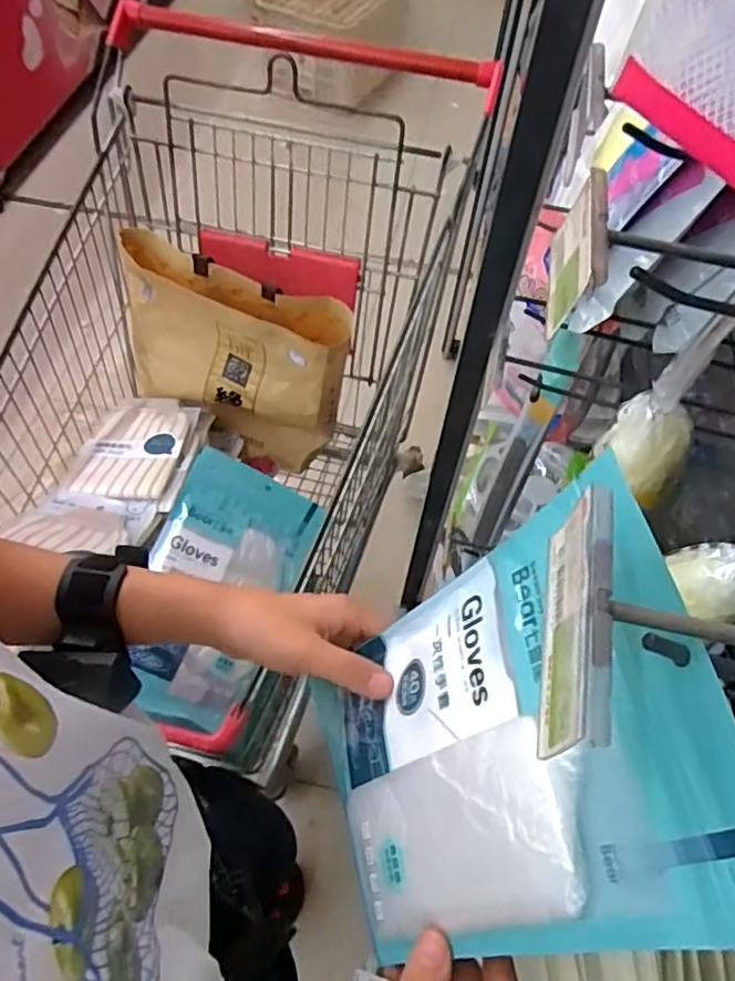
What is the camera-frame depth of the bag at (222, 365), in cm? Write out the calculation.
Edges: (119, 255), (352, 343)
Actual size parallel to the image plane ≈ 40.1 cm
Apparent size = √((352 − 119)² + (343 − 255)²) = 249 px
Focal length ≈ 640 px
Depth = focal length × actual size ÷ apparent size = 640 × 40.1 ÷ 249 = 103.1 cm
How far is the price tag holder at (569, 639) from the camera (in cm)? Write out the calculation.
Edges: (583, 492), (578, 744)
Actual size parallel to the image plane ≈ 8.1 cm
Apparent size = √((583 − 578)² + (744 − 492)²) = 252 px
Depth = focal length × actual size ÷ apparent size = 640 × 8.1 ÷ 252 = 20.6 cm
